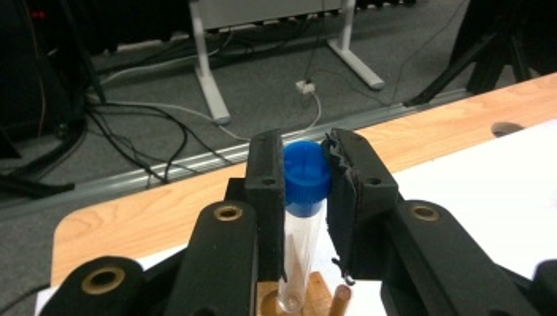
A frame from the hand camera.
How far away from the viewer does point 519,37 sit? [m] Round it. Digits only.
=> 1.4
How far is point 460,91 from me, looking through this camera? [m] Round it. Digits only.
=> 1.6
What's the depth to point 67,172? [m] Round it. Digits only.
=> 1.2
